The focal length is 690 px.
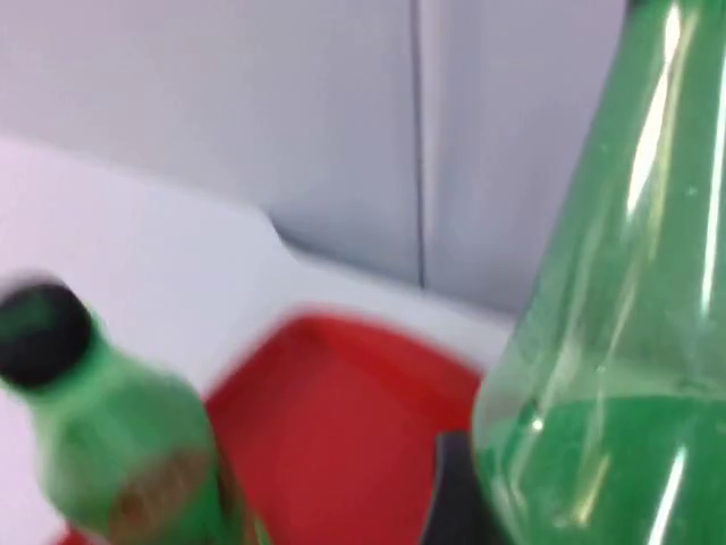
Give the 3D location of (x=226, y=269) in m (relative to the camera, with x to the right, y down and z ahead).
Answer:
(-0.107, -0.018, 0.544)

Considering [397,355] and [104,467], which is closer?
[104,467]

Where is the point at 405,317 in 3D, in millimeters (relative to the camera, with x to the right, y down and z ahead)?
(33, 19, 516)

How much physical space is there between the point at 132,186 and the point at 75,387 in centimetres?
41.5

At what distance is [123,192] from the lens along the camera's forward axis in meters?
0.606

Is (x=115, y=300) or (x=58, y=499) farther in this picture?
(x=115, y=300)

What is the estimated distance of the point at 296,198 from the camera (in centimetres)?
54.0

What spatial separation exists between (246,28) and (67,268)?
9.84 inches

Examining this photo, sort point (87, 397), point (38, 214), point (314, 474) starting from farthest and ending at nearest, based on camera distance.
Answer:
point (38, 214), point (314, 474), point (87, 397)

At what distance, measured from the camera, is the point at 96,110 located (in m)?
0.590

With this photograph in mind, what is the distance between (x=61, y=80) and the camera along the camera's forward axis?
1.915ft

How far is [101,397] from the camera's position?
0.233 m

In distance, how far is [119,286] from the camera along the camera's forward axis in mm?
539

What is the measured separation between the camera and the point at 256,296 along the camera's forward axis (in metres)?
0.525

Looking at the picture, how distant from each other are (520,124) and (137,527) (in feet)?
0.919

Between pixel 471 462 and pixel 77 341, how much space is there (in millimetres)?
168

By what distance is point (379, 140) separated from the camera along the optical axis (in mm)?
449

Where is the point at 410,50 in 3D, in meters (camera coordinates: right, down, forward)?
(0.027, -0.134, 0.385)

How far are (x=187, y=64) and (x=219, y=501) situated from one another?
0.324m

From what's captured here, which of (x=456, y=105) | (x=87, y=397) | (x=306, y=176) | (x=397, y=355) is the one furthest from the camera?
(x=306, y=176)

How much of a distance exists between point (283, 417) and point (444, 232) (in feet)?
0.551

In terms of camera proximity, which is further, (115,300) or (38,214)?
(38,214)

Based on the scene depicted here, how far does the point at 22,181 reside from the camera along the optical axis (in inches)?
24.56
